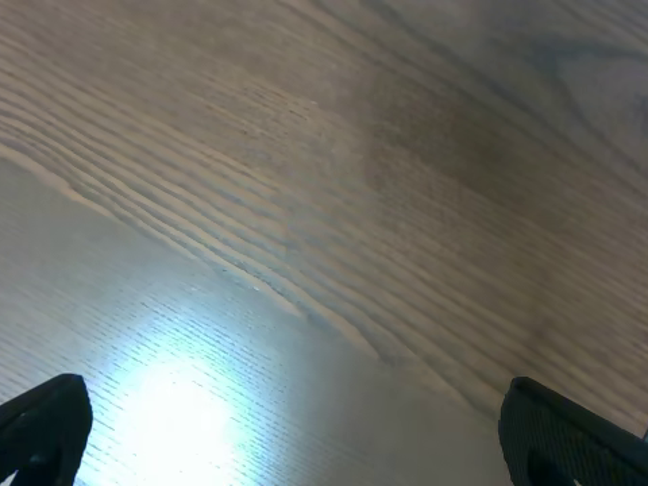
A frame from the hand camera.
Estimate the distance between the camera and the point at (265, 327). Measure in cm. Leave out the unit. 32.2
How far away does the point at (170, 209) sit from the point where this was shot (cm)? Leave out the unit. 31.8
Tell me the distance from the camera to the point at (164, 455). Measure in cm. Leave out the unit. 31.7
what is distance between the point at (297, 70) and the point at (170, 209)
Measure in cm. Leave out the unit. 13.9
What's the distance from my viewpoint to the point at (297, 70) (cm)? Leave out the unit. 32.4
